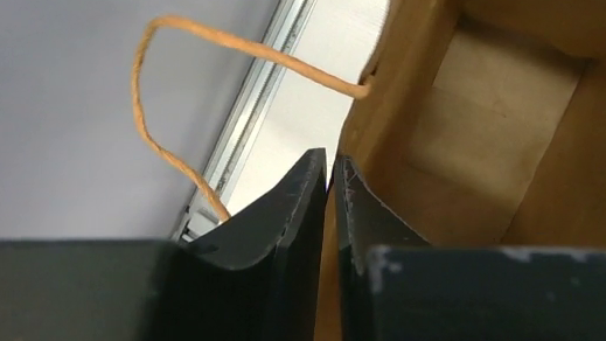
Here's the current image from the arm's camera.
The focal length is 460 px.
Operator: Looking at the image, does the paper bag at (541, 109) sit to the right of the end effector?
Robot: Yes.
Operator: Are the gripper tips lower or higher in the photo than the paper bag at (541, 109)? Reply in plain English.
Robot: In the photo, the gripper tips appear lower than the paper bag at (541, 109).
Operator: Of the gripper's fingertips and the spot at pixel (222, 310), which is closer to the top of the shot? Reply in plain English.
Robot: The gripper's fingertips are nearer the top of the shot than the spot at pixel (222, 310).
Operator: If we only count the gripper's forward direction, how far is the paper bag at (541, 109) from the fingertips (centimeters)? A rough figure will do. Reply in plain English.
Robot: The remaining forward travel before the fingers are even with the paper bag at (541, 109) is 16 cm.
